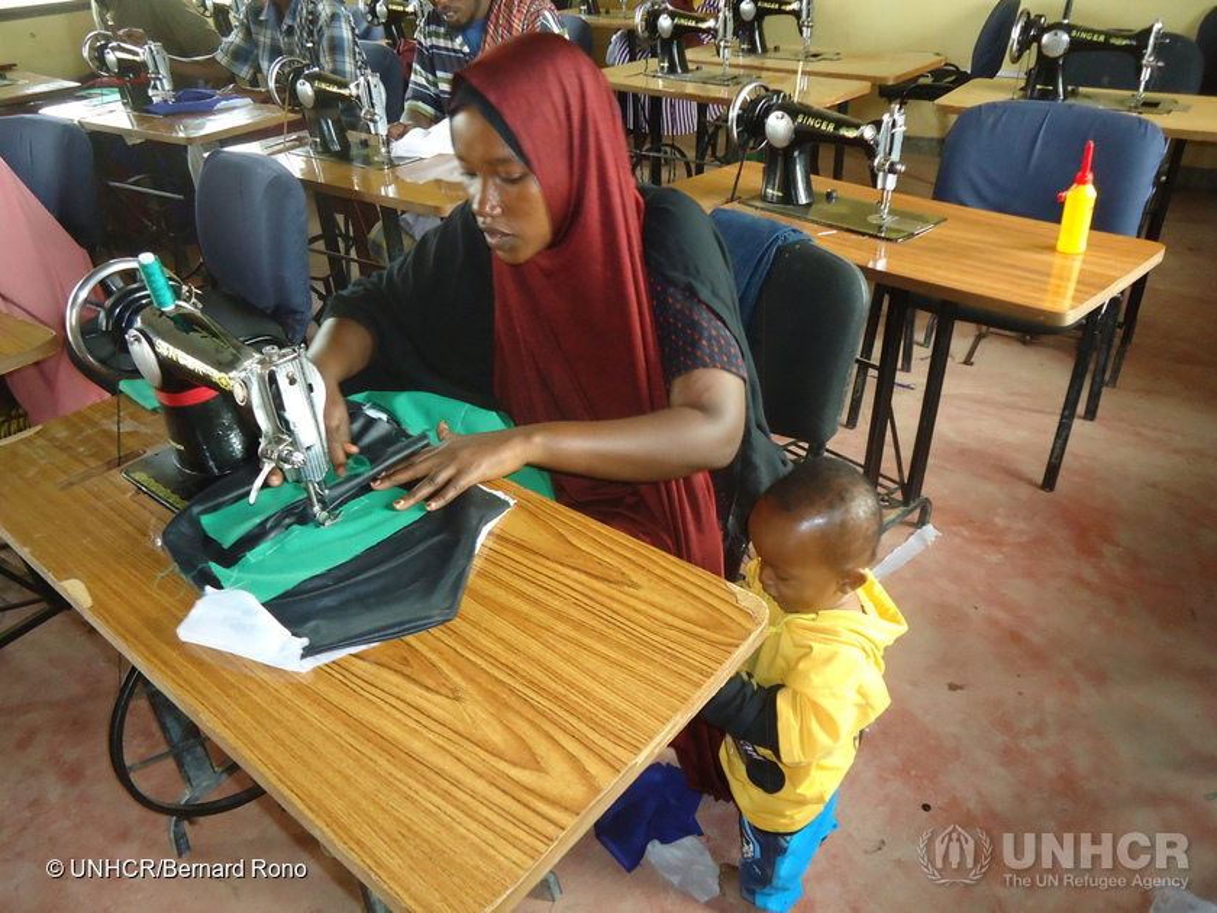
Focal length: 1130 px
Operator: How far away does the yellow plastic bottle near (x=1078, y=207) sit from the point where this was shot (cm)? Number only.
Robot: 188
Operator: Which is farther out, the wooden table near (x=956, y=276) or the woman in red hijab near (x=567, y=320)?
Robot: wooden table
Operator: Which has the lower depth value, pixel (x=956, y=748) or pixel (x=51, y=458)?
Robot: pixel (x=51, y=458)
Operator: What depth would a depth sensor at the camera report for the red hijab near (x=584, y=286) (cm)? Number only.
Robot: 139
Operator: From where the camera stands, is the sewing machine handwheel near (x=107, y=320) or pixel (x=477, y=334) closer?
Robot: sewing machine handwheel near (x=107, y=320)
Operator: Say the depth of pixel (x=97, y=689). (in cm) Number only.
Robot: 199
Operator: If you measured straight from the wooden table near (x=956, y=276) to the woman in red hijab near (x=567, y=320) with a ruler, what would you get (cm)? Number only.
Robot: 77
